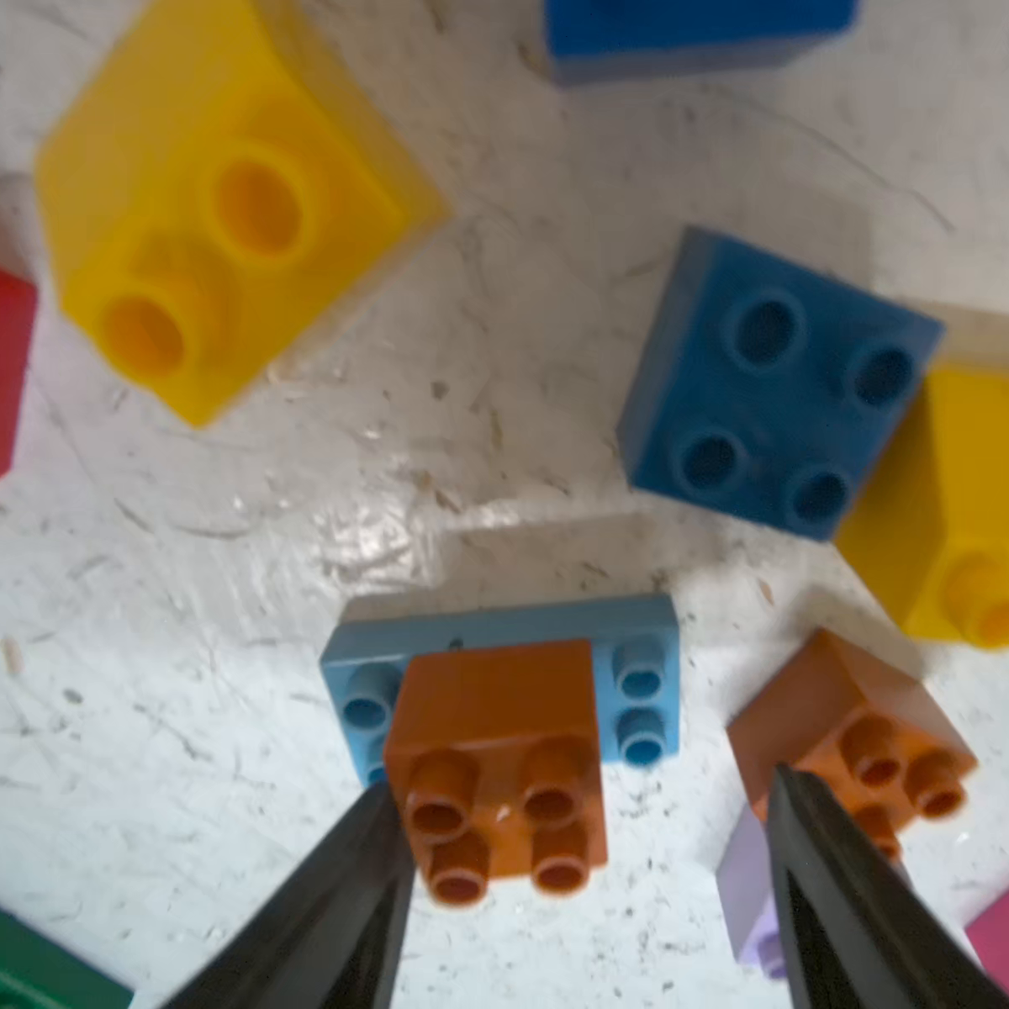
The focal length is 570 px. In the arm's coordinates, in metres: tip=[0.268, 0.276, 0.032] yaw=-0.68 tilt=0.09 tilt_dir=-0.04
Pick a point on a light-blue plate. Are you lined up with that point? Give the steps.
Light-blue plate: at (639, 691)
Where the gripper would land: (587, 816)
Offset right in the picture ≈ 0.011 m
Offset up in the picture ≈ 0.013 m
Picture right, in the arm's axes = (cos(yaw), sin(yaw)) = (cos(-0.68), sin(-0.68)) = (0.778, -0.629)
Picture up, in the arm's axes = (-sin(yaw), cos(yaw)) = (0.629, 0.778)
Move = offset right · picture right + offset up · picture up = 0.011 · (0.778, -0.629) + 0.013 · (0.629, 0.778) = (0.017, 0.003) m
Target = tip + move = (0.268, 0.276) + (0.017, 0.003) = (0.285, 0.279) m
Distance to move = √(0.017² + 0.003²) = 0.017 m
Lined up (within 0.02 m)? 0.017 < 0.02, so yes
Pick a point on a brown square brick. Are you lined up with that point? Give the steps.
Brown square brick: at (502, 742)
Where the gripper would land: (587, 816)
Offset right in the picture ≈ -0.012 m
Offset up in the picture ≈ 0.020 m
Picture right, in the arm's axes = (cos(yaw), sin(yaw)) = (cos(-0.68), sin(-0.68)) = (0.778, -0.629)
Picture up, in the arm's axes = (-sin(yaw), cos(yaw)) = (0.629, 0.778)
Move = offset right · picture right + offset up · picture up = -0.012 · (0.778, -0.629) + 0.020 · (0.629, 0.778) = (0.003, 0.023) m
Target = tip + move = (0.268, 0.276) + (0.003, 0.023) = (0.271, 0.299) m
Distance to move = √(0.003² + 0.023²) = 0.023 m
Lined up (within 0.02 m)? 0.023 ≥ 0.02, so no
